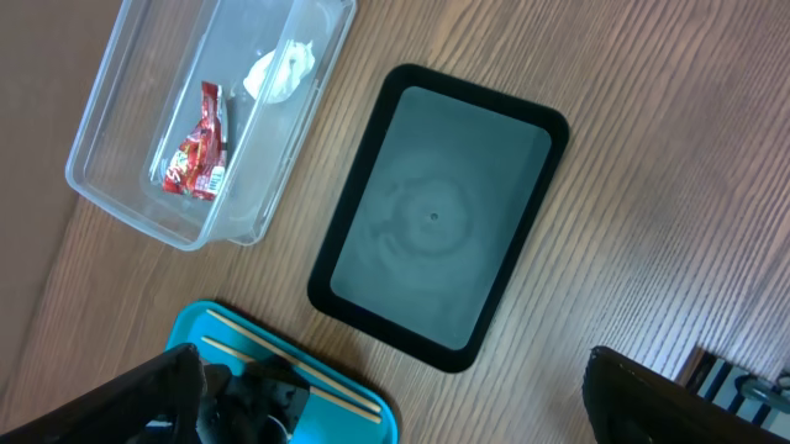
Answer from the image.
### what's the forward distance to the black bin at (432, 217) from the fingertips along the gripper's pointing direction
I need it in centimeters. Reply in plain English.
Only counting the approach direction, the black bin at (432, 217) is forward of the fingertip plane by 32.1 cm.

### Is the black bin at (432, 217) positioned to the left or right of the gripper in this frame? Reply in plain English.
From the hand's current position, the black bin at (432, 217) is to the right.

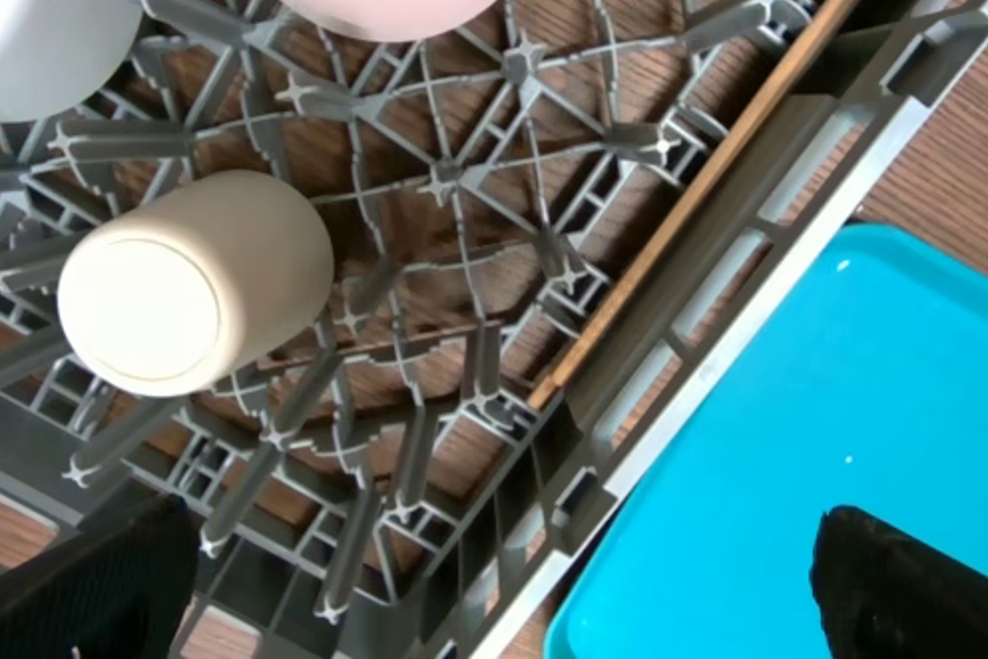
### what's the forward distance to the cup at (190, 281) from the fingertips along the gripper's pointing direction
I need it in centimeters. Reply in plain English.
Only counting the approach direction, the cup at (190, 281) is forward of the fingertip plane by 10.4 cm.

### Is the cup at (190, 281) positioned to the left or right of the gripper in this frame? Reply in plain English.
From the hand's current position, the cup at (190, 281) is to the left.

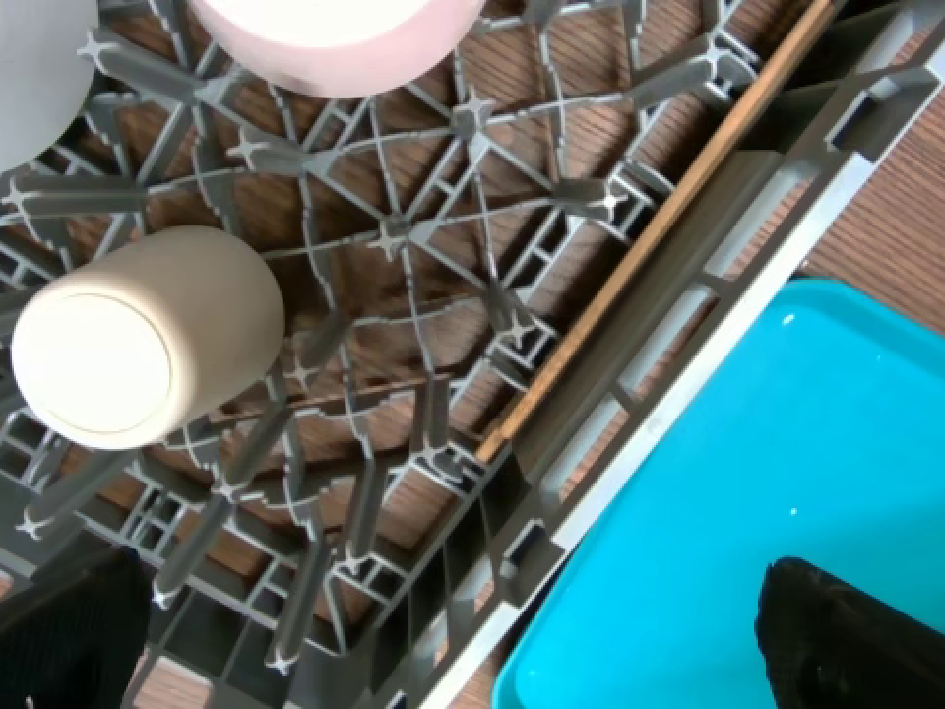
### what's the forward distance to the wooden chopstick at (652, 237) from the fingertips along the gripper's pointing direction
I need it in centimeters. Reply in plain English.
Only counting the approach direction, the wooden chopstick at (652, 237) is forward of the fingertip plane by 19.8 cm.

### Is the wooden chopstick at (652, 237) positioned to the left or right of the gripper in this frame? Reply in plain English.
From the hand's current position, the wooden chopstick at (652, 237) is to the right.

